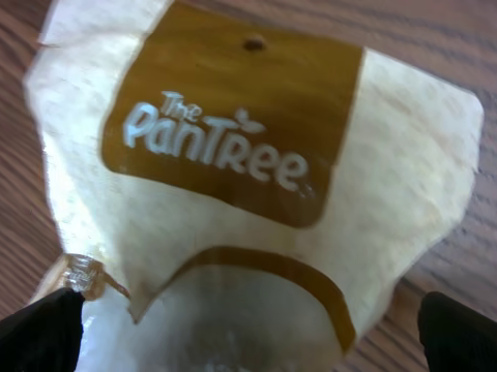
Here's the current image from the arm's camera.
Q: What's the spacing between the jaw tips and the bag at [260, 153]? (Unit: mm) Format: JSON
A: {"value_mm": 44}
